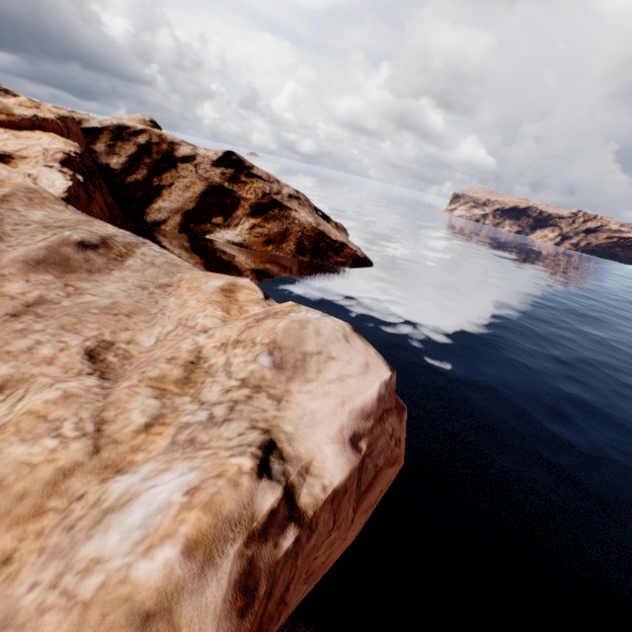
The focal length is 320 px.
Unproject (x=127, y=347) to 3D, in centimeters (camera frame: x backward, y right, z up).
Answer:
(-715, -426, -70)

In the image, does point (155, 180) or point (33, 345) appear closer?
point (33, 345)

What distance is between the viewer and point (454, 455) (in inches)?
603

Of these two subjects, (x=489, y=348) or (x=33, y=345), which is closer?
(x=33, y=345)

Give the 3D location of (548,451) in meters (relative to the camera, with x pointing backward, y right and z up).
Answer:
(-17.05, 12.55, -7.32)

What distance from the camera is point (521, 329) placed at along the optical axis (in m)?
33.3

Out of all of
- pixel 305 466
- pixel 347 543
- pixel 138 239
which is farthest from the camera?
pixel 138 239

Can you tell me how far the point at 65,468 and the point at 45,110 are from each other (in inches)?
1570

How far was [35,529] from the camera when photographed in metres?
3.71

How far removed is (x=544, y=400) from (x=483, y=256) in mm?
55573

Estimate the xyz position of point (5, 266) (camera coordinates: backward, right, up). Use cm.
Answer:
(-771, -758, 122)

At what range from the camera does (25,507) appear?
388 cm

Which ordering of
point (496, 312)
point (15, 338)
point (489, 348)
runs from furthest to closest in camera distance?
point (496, 312)
point (489, 348)
point (15, 338)

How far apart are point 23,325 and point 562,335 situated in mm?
43253

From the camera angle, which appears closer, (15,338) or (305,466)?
(305,466)

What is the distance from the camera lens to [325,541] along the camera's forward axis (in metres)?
4.54

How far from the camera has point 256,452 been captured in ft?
14.3

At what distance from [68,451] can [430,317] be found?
29921 millimetres

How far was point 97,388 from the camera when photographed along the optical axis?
5.79 meters

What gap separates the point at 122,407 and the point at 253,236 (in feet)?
112

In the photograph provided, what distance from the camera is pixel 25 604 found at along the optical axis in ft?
9.89

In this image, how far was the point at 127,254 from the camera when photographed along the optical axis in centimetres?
960

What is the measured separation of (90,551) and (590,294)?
75.8 m
